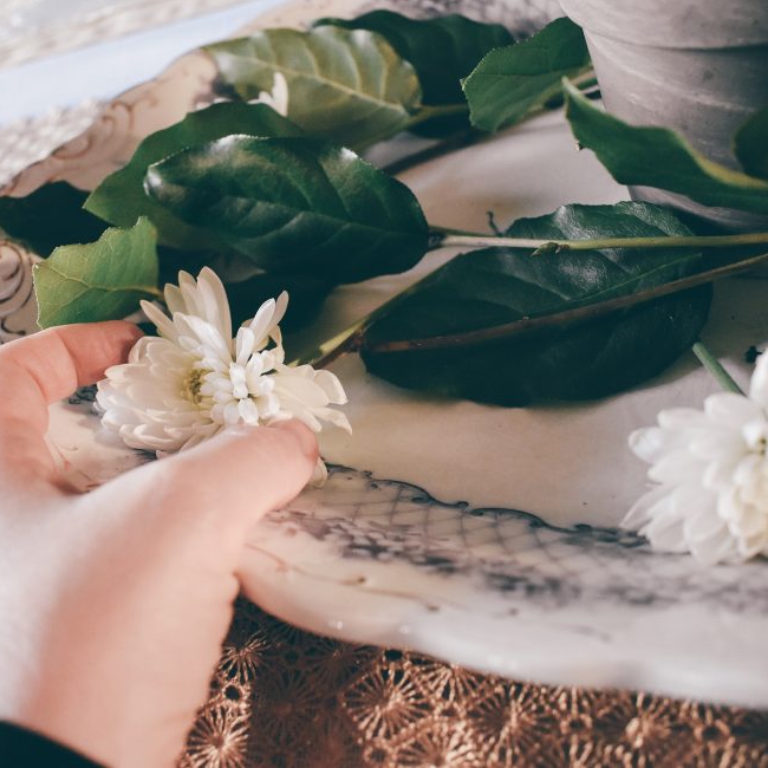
Q1. Could you tell me the width of the green leaf at (539, 297)? I need it in millimeters.
A1. 51 millimeters

Q2. What size is the green leaf at (539, 297) along its longest edge? I need it in millimeters.
A2. 98 millimeters

